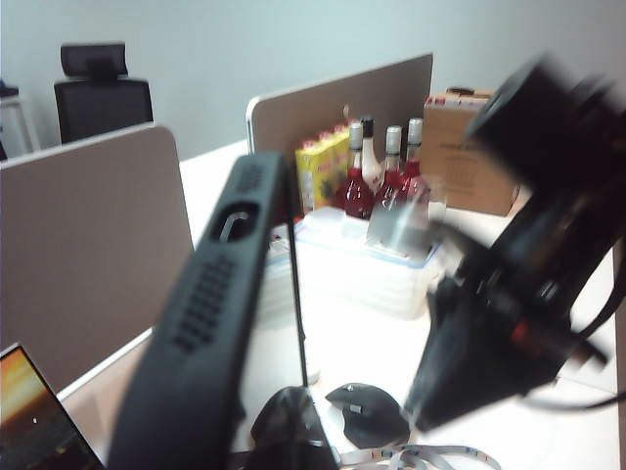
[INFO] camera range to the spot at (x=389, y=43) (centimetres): 214
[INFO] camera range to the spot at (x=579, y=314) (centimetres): 80
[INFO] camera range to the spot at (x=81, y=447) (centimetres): 51
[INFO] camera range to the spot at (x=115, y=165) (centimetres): 64
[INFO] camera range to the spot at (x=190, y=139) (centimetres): 293
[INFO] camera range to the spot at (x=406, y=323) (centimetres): 79
